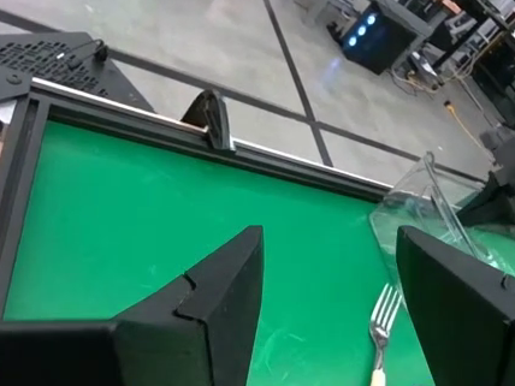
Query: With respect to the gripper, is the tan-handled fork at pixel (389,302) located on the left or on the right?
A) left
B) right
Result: B)
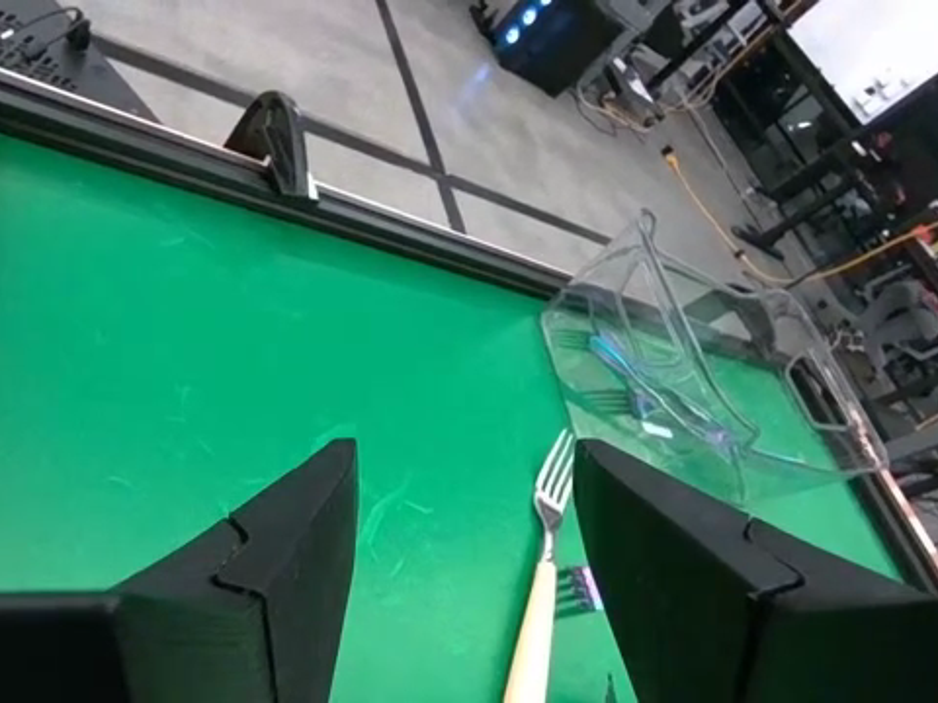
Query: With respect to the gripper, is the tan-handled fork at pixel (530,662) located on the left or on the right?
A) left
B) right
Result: B)
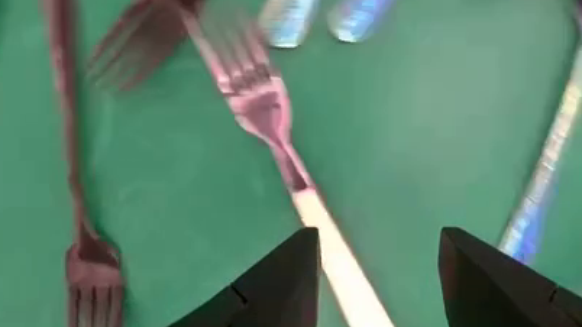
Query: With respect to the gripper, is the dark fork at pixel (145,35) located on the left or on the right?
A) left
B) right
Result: A)
